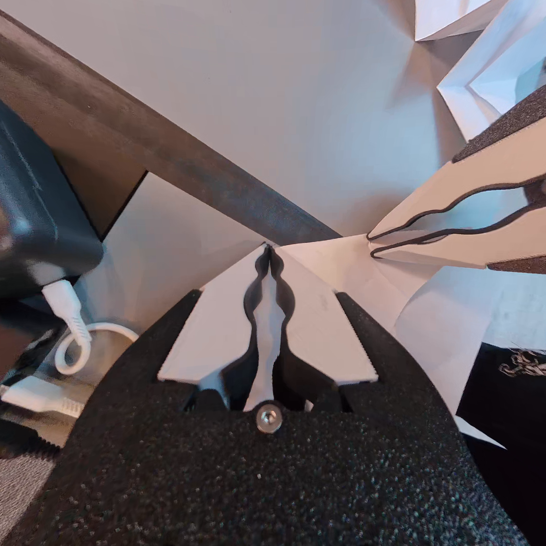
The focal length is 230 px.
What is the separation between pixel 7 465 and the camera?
61.5cm

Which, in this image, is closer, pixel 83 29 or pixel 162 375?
pixel 162 375

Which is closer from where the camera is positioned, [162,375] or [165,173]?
[162,375]

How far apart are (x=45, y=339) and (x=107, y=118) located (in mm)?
121

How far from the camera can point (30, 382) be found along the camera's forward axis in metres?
0.103

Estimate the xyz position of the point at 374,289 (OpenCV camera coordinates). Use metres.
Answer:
(0.079, 0.013, 0.179)

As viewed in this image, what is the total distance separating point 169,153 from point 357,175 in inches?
5.31

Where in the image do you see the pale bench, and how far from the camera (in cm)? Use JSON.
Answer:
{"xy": [295, 118], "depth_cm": 16.5}

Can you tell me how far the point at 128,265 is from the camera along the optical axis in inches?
5.08

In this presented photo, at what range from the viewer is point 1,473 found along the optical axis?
0.610 m

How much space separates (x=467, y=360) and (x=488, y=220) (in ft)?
0.441

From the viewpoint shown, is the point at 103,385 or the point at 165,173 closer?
the point at 103,385

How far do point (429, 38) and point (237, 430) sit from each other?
0.318 metres

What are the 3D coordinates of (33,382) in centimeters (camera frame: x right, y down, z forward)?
(-10.8, 5.0, 10.4)

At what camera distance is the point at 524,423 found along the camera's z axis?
13.04 inches

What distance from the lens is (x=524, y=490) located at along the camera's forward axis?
301mm

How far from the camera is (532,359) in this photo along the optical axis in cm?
37.3

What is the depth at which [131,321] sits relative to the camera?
0.128m
